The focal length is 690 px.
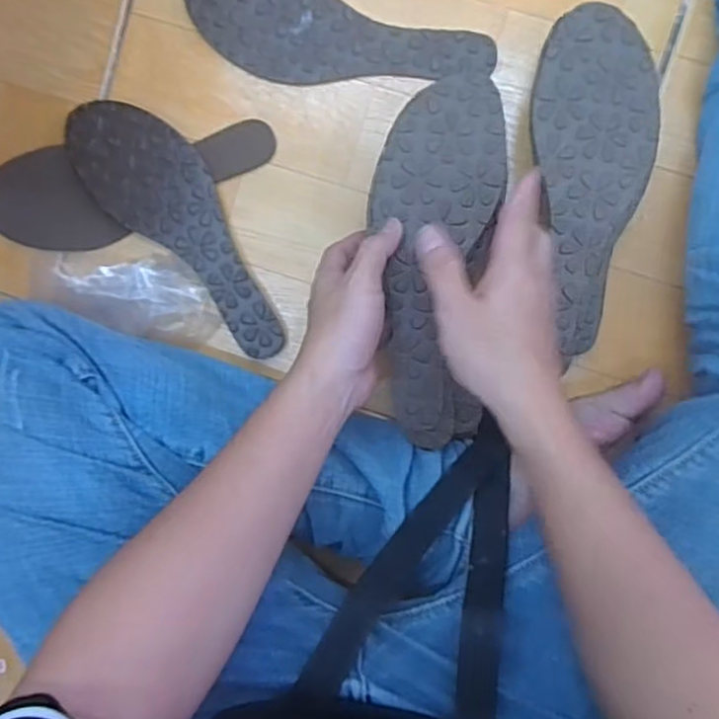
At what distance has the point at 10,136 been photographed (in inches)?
21.04

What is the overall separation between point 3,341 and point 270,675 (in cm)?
26.3

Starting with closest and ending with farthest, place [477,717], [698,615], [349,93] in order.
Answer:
[698,615]
[477,717]
[349,93]

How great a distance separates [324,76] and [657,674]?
44.8cm

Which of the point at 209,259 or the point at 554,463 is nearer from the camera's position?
the point at 554,463

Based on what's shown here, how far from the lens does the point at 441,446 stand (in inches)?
19.48

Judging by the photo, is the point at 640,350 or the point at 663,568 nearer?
the point at 663,568

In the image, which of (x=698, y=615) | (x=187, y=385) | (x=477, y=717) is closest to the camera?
(x=698, y=615)

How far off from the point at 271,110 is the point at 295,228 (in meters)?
0.092

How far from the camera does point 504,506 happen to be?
18.48 inches

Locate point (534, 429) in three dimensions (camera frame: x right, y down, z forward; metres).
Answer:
(0.095, 0.038, 0.371)

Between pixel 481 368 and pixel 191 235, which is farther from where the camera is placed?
pixel 191 235

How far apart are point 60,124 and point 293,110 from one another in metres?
0.182

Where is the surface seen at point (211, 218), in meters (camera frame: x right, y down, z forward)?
(-0.114, -0.108, 0.531)

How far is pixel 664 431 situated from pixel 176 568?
11.95 inches

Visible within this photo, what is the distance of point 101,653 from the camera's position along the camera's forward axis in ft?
1.065

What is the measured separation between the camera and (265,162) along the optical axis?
0.535m

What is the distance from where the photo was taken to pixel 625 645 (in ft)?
1.149

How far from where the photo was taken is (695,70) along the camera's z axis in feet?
1.629

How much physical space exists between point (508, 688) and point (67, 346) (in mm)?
349

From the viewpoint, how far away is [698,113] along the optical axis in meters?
0.496

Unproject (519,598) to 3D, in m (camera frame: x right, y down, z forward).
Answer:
(0.101, 0.150, 0.434)

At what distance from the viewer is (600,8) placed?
46.0 centimetres
